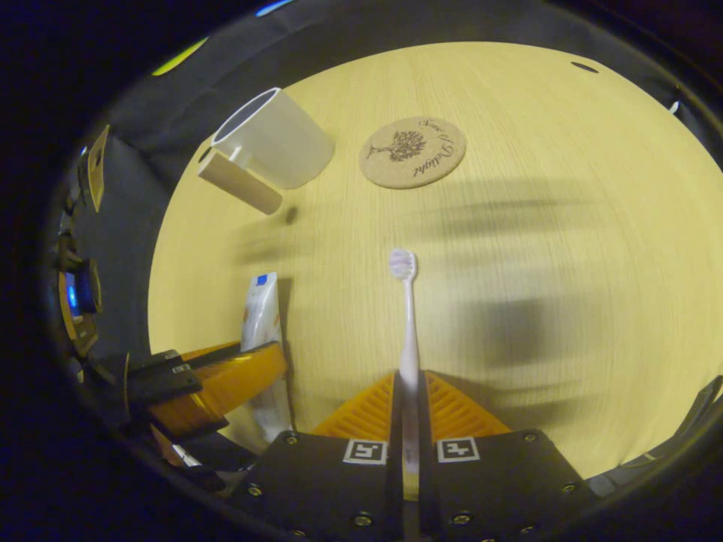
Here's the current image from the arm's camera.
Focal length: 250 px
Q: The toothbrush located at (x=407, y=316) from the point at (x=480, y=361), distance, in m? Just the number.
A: 0.058
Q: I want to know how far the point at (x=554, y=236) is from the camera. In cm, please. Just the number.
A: 11.6
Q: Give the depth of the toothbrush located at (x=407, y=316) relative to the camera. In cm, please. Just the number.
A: 15.1
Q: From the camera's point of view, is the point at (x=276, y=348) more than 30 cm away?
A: no
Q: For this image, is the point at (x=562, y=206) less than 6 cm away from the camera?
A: no
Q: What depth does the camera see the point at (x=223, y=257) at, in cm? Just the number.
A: 27.3
